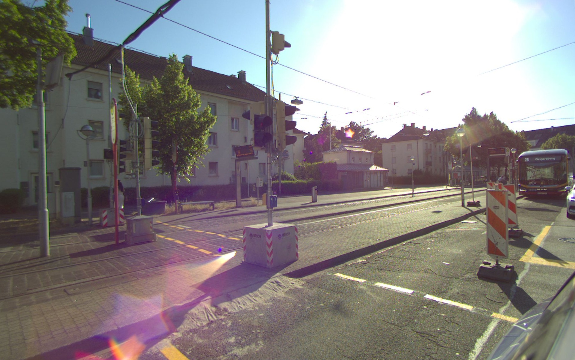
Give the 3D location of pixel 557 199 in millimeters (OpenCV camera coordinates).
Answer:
(15921, 1310, 17303)

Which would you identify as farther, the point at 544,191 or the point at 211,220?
the point at 544,191

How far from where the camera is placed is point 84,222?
11.3 metres

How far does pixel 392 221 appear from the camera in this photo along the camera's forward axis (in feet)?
30.9

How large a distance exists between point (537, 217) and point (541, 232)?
3.69 metres

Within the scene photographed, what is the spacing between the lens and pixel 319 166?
39.4 metres

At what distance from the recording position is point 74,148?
21811mm

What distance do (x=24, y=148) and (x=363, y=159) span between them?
39.2 meters

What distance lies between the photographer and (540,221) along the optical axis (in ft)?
31.6

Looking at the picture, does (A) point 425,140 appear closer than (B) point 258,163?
No

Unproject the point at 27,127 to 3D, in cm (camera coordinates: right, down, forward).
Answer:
(-1764, -326, 2047)

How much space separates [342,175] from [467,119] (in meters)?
36.7

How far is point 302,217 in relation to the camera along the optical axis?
460 inches

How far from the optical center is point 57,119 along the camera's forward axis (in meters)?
21.6

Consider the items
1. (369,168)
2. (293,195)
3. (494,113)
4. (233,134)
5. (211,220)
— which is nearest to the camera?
(211,220)

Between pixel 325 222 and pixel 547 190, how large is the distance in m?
18.1

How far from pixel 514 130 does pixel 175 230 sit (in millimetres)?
75635

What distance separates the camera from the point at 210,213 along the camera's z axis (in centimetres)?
1398

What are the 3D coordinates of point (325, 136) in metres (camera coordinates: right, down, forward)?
(10.14, -9.39, 71.46)

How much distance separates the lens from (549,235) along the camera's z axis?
290 inches

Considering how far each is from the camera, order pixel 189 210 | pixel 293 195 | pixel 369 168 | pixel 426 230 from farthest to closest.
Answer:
1. pixel 369 168
2. pixel 293 195
3. pixel 189 210
4. pixel 426 230

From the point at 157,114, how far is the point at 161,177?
1328 cm

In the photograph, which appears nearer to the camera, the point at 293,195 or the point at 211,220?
the point at 211,220
